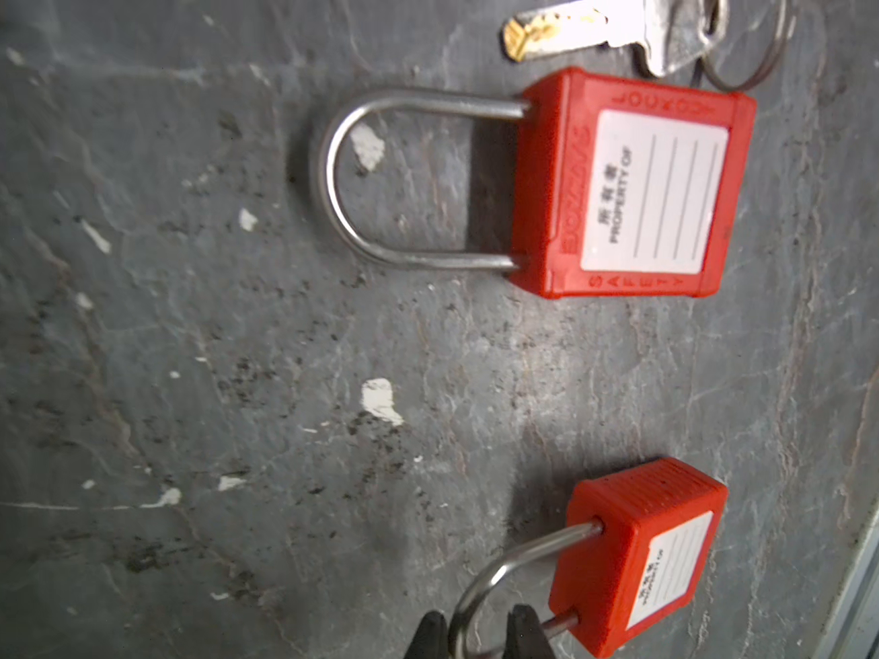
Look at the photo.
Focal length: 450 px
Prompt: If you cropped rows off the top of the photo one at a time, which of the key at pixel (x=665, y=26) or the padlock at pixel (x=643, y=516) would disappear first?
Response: The key

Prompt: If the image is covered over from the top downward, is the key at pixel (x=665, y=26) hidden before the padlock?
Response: Yes

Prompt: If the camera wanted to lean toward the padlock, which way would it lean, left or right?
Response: Right

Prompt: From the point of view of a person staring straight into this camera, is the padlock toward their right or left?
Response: Left

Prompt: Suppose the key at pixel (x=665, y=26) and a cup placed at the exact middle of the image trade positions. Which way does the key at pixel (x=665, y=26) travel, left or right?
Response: Left

